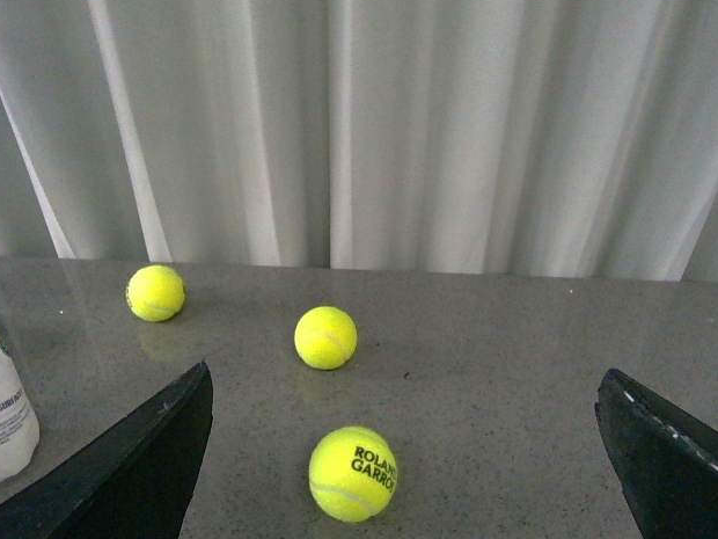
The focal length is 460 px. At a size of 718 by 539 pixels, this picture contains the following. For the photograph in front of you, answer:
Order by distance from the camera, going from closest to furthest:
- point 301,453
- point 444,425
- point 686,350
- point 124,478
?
point 124,478 < point 301,453 < point 444,425 < point 686,350

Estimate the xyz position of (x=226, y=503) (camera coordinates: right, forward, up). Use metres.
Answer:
(-0.106, 0.365, -0.188)

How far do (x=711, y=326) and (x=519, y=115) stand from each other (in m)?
0.374

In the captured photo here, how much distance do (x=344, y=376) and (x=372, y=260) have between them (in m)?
0.252

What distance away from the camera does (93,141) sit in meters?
0.655

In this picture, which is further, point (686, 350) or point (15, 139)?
point (15, 139)

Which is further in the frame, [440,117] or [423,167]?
[423,167]

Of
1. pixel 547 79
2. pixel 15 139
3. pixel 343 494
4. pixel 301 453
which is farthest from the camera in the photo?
pixel 15 139

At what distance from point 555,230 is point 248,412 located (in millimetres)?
504

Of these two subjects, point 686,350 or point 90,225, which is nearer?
point 686,350

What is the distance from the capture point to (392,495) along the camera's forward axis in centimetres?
37.3

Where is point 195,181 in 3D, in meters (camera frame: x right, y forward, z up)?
(-0.239, 0.672, 0.128)

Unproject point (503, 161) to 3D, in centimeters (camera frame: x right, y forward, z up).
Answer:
(19.6, 62.6, 14.6)

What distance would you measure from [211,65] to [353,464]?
0.517m

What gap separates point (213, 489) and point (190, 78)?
1.630ft

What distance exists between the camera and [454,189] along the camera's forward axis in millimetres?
648

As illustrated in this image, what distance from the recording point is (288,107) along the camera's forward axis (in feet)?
1.952

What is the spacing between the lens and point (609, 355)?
54.2 cm

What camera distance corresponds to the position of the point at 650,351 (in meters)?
0.549

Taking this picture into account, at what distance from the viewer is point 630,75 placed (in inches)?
21.49

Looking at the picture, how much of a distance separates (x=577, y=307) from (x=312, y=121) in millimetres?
443

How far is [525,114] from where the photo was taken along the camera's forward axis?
2.007 ft

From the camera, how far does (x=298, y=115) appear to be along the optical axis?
608 millimetres
